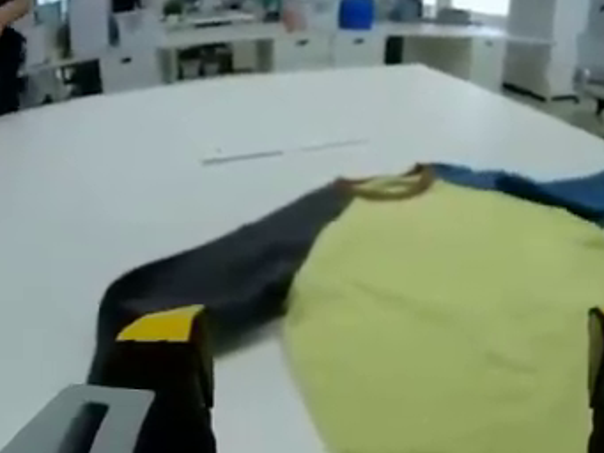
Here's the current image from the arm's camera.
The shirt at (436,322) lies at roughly 0.274 m from the camera.
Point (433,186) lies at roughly 0.455 m from the camera.
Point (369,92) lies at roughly 0.861 m from the camera.
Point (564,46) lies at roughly 2.831 m from the camera.
